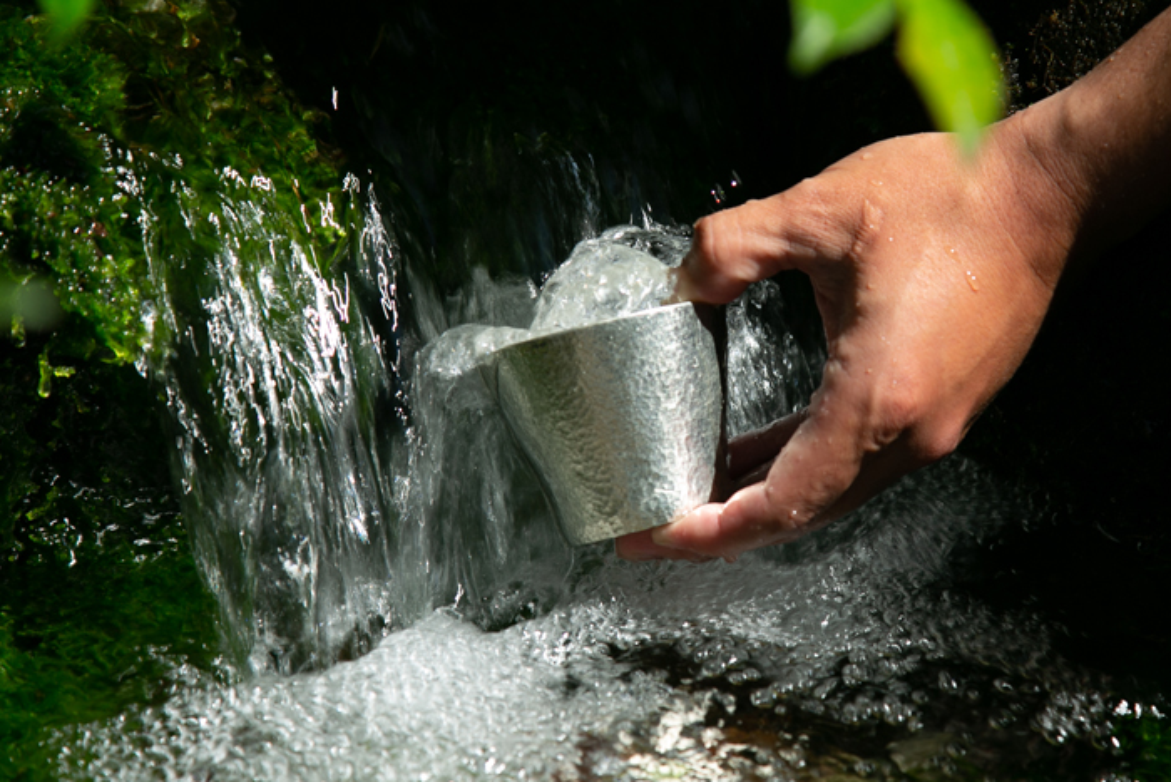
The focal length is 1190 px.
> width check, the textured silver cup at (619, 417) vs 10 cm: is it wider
No
